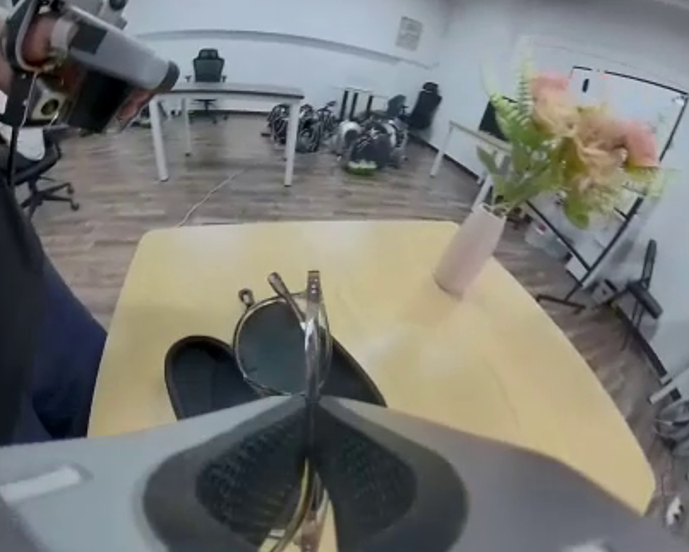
distance from camera to the vase at column 470, row 251 ... 0.3 metres
the case at column 203, row 374 depth ... 0.2 metres
the spot at column 503, row 67 distance from viewpoint ... 2.9 metres
distance the case at column 203, row 374 to the vase at column 470, row 251 ... 0.3 metres
farther one between the spot at column 153, row 148 and the spot at column 305, row 64 ... The spot at column 305, row 64
depth to the spot at column 441, row 42 ... 3.8 metres
the spot at column 364, row 208 or the spot at column 331, row 391 farther away ... The spot at column 364, row 208
the spot at column 348, row 189 camera range ... 2.4 metres
